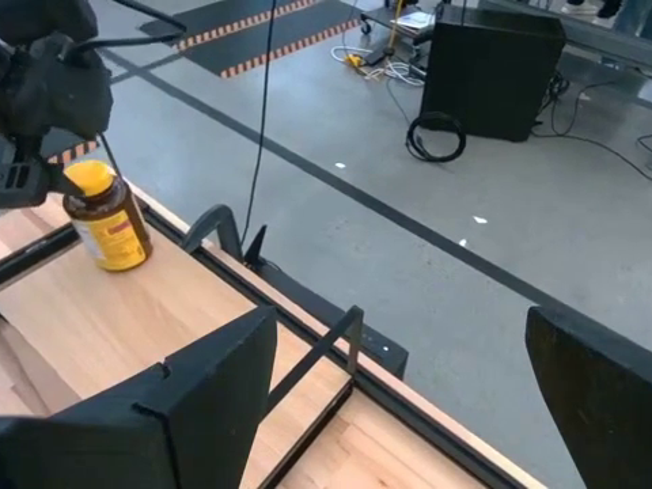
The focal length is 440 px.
**Question:** Planning a pinch grasp: is the yellow cap located at x=88, y=174 narrower than the 2 cm finger gap?
[1] No
[2] Yes
**Answer:** 1

**Question:** Please report the distance between the lens and the yellow cap located at x=88, y=174.
[1] 48.8 cm
[2] 33.7 cm
**Answer:** 1

